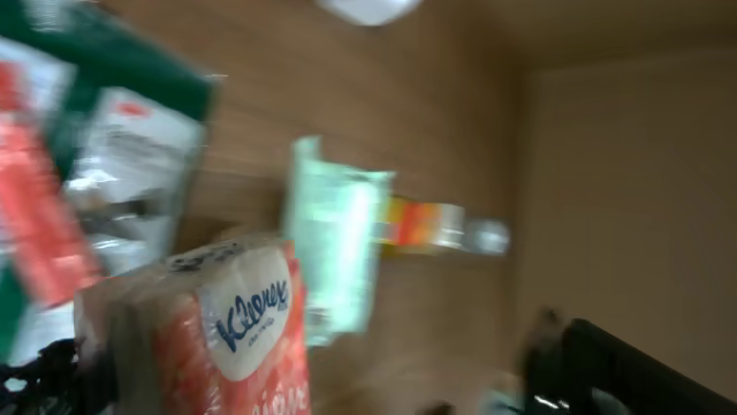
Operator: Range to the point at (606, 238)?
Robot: The depth is 78.8 centimetres.
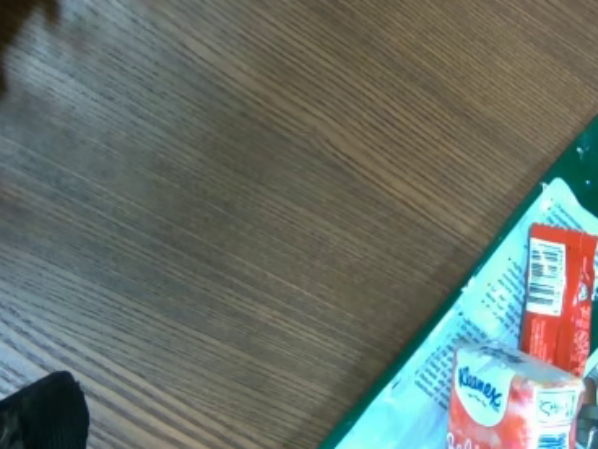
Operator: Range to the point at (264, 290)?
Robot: The depth is 23.4 centimetres.
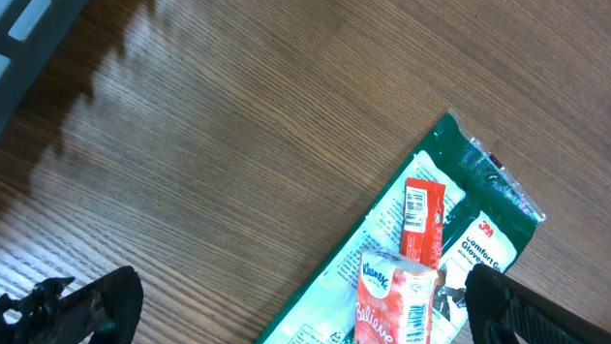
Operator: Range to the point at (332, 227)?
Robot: The depth is 24.1 centimetres.
